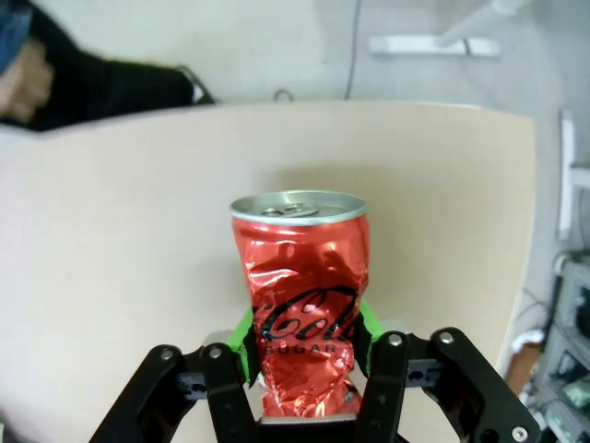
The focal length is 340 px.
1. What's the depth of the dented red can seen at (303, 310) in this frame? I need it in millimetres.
119 mm.
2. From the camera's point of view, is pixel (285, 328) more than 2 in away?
Yes.
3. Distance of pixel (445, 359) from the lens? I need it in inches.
Maybe 3.8 in.
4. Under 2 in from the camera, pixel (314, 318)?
No.
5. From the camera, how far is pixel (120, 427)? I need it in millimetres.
Roughly 73 mm.
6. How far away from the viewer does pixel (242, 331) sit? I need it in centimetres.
It's about 12.6 cm away.
